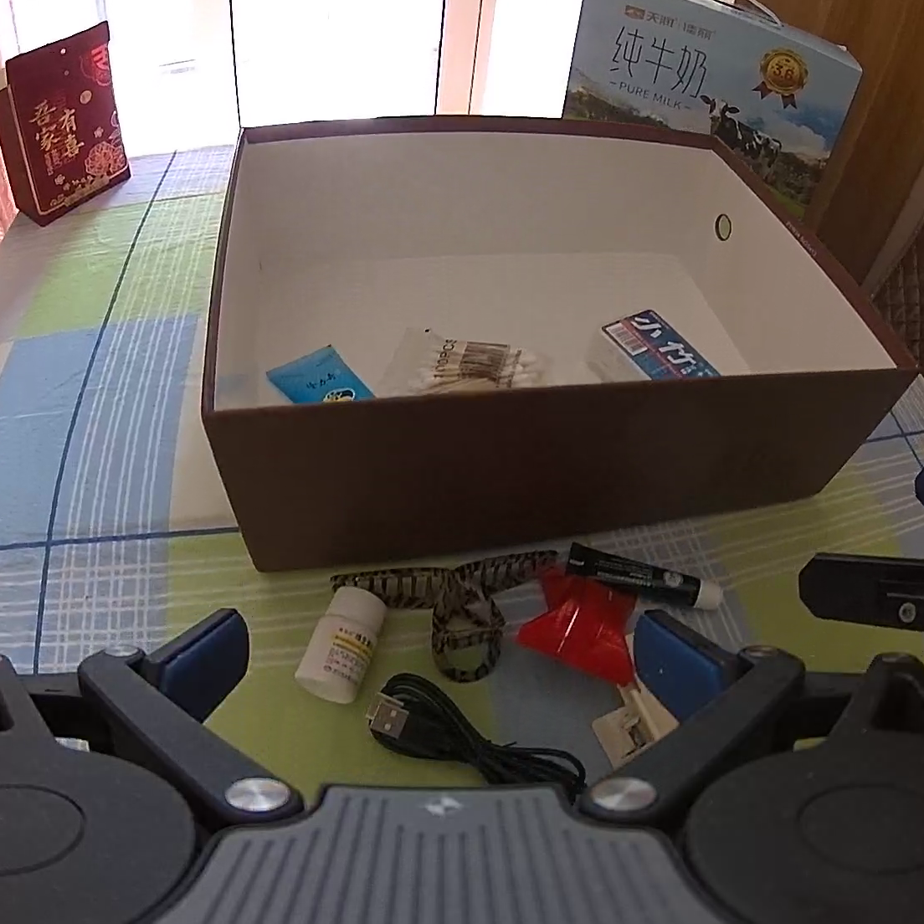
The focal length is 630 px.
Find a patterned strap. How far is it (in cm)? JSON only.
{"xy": [454, 603], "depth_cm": 28.6}
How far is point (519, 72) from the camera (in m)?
1.140
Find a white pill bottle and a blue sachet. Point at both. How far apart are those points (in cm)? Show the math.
White pill bottle: at (341, 644), depth ≈ 24.7 cm
Blue sachet: at (320, 377), depth ≈ 35.6 cm
Gap across the image ≈ 12.8 cm
Depth gap = 35.6 - 24.7 = 10.9 cm
Distance = sqrt(gap across the image^2 + depth gap^2) = sqrt(12.8^2 + 10.9^2) = 16.8 cm
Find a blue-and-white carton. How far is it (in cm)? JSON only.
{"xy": [659, 351], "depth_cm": 35.9}
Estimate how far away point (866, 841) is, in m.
0.044
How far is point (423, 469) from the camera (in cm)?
23.8
